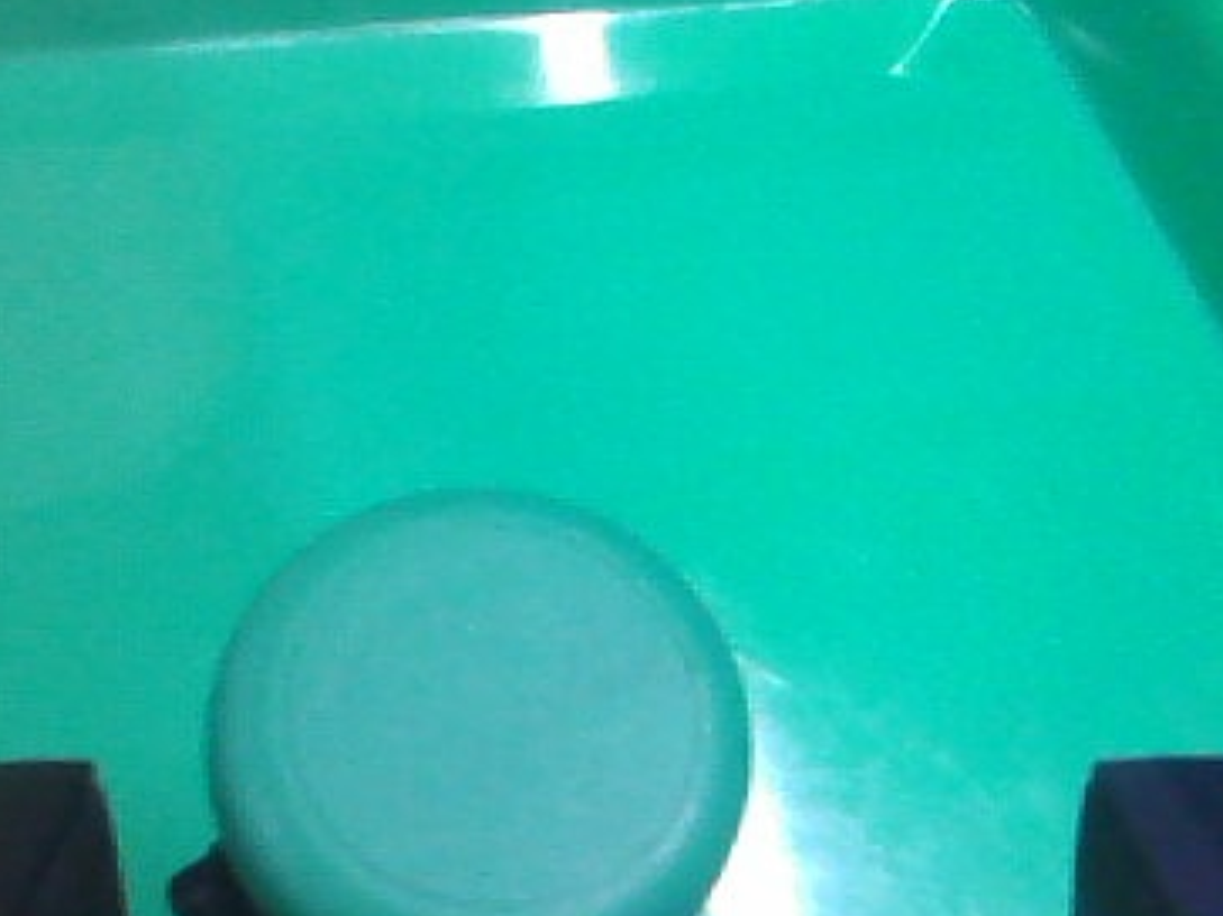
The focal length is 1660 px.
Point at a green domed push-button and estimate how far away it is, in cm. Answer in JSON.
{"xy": [483, 722], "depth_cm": 11.5}
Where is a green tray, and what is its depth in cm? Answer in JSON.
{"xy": [843, 170], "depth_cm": 25.5}
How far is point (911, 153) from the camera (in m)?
0.259
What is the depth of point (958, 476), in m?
0.226
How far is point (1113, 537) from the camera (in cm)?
22.4
